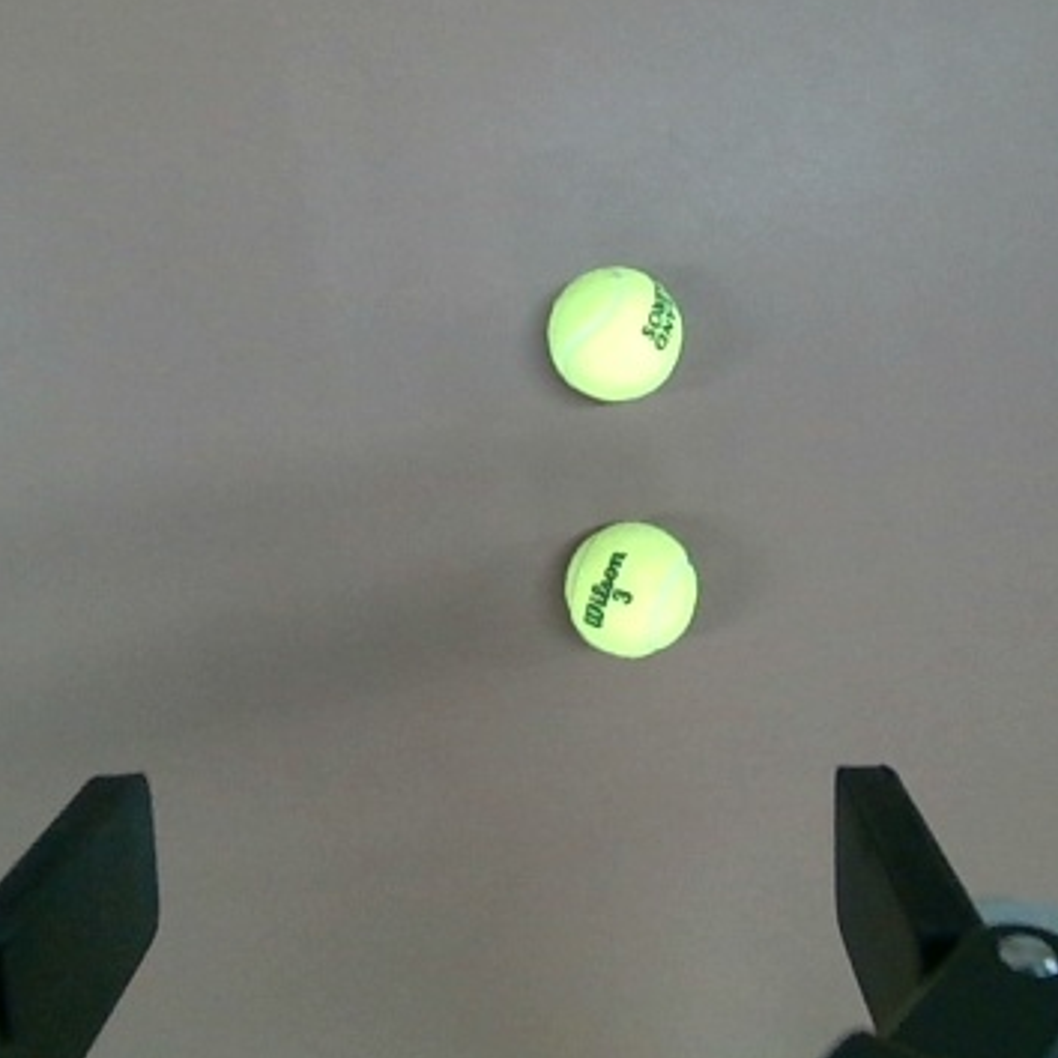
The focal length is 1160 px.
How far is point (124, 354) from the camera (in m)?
0.619
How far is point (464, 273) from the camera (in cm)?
61.7
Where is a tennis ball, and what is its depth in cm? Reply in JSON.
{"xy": [614, 333], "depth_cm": 55.9}
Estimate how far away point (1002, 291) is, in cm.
61.9
